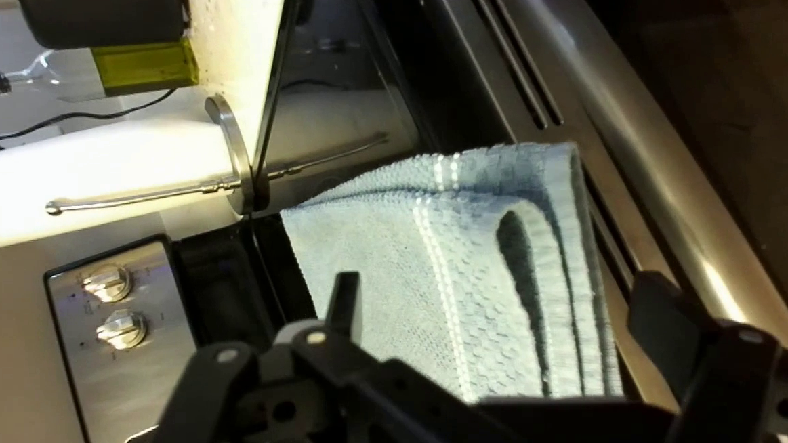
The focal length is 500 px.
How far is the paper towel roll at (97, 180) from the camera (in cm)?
60.6
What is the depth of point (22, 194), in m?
0.557
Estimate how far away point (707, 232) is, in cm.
21.8
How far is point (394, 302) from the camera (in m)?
0.329
